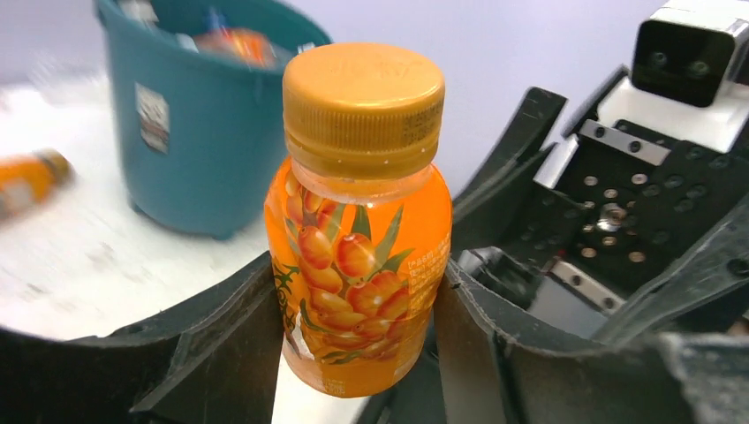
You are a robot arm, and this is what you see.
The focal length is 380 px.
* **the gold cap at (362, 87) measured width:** 3.5 cm
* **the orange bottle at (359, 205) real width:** 5.1 cm
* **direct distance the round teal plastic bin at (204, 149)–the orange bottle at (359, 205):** 35.8 cm
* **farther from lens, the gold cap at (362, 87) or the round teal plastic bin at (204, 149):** the round teal plastic bin
